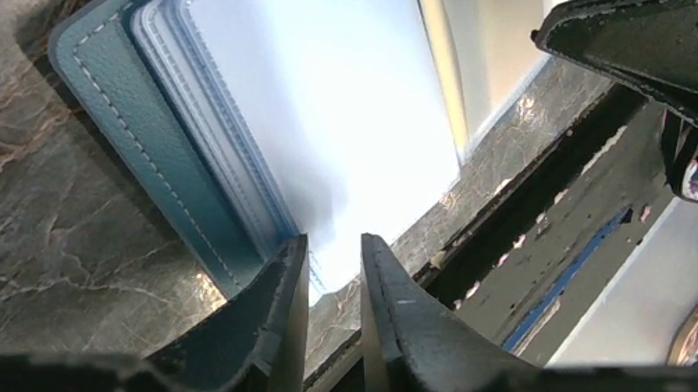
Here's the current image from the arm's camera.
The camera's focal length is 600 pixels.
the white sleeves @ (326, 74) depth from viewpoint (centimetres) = 13.2
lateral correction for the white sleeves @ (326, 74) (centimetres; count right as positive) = -0.1
